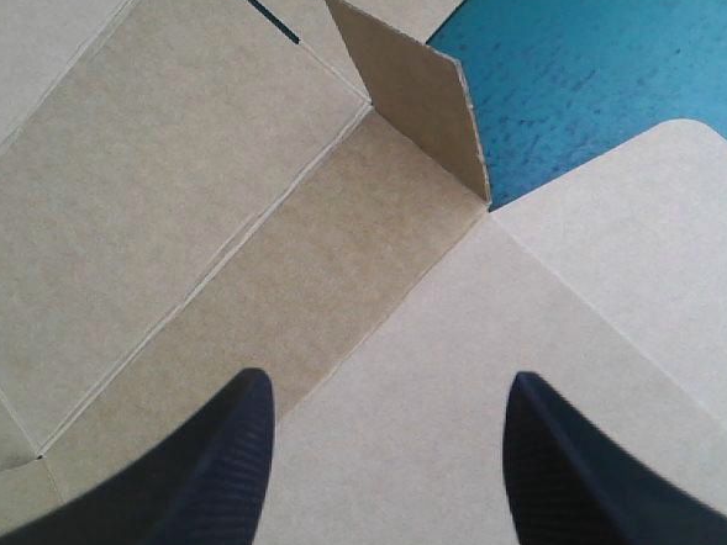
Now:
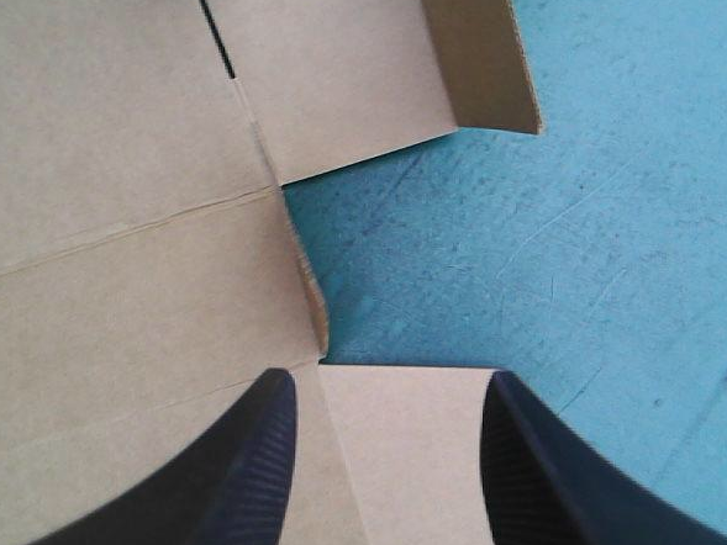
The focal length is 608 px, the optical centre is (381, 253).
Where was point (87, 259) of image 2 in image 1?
[234, 284]
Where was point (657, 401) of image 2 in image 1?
out of view
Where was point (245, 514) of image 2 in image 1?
on the gripper
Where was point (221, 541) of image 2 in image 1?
on the gripper
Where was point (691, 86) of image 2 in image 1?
out of view
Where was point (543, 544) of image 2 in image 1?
on the gripper
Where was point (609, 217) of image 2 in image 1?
out of view
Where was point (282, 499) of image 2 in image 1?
on the gripper
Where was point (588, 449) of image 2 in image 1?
on the gripper
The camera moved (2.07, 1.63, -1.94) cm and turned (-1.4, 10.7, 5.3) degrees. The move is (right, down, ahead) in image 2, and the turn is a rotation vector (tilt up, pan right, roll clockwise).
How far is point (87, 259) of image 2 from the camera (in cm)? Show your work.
Same point in image 1: (234, 284)
Lens distortion: small
Without the rotation = (234, 284) rotated by (1.4, -10.7, -5.3) degrees = (110, 290)
Shift in y = 290 - 259 = 31 px
Pixels from centre = 290 - 253 = 37 px
Depth = (focal length * move down - pixels from centre * move ahead) / shift = (608 * 1.63 - 37 * (-1.94)) / 31 = (991.04 - (-71.78)) / 31 = 1062.82 / 31 = 34.3 cm
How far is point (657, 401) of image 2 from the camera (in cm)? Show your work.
Same point in image 1: out of view, so can't triangulate
Depth by eye ≈ 30.8 cm
